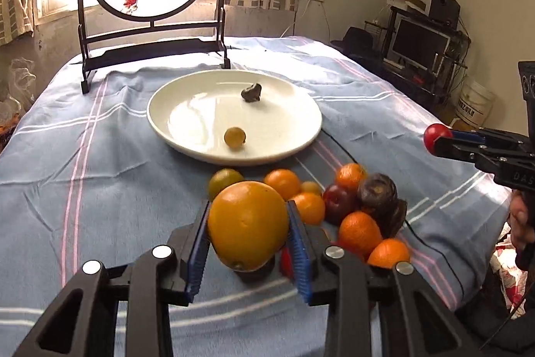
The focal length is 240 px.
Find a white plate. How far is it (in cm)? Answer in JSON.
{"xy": [191, 111], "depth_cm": 36.2}
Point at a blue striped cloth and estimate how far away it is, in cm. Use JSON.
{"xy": [84, 183], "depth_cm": 23.2}
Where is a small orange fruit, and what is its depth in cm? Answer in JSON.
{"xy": [311, 206], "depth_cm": 20.8}
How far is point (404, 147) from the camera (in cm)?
34.7
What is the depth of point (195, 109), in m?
0.370
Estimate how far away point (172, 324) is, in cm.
13.8
